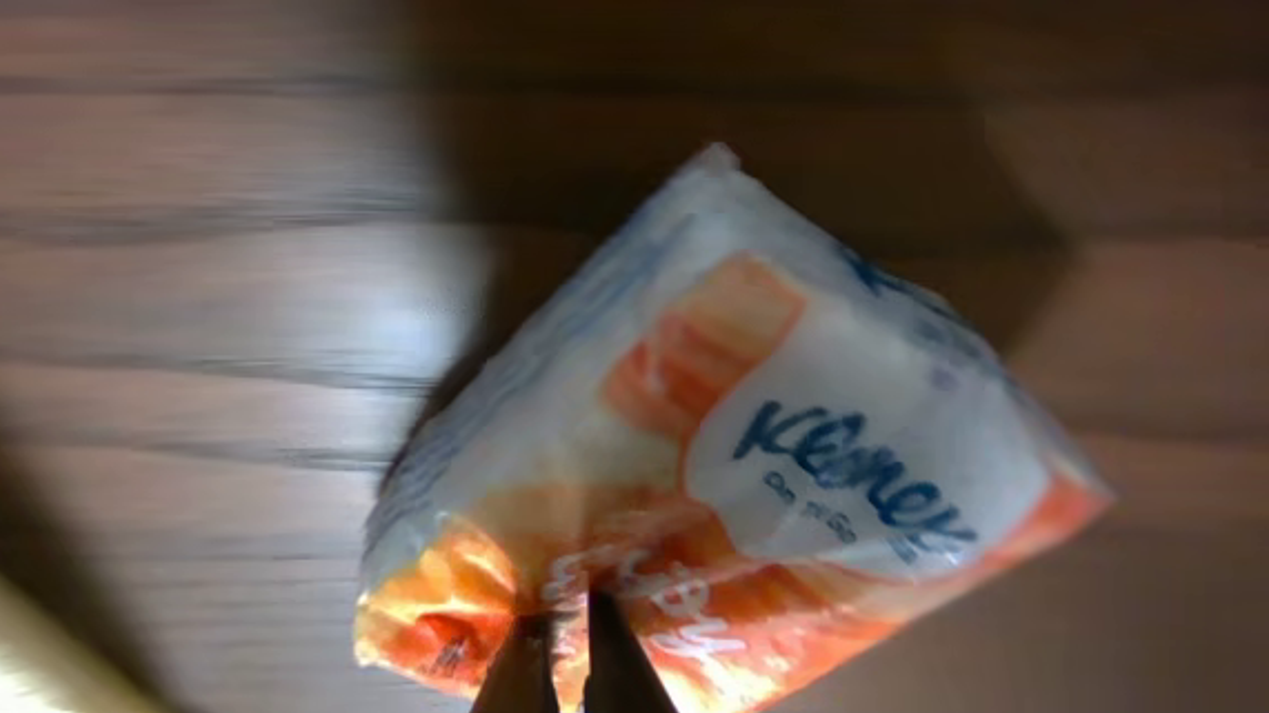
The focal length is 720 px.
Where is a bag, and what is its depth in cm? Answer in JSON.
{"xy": [747, 445], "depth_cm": 7.6}
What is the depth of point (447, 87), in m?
0.075
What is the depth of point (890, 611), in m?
0.084
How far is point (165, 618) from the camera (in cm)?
12.6
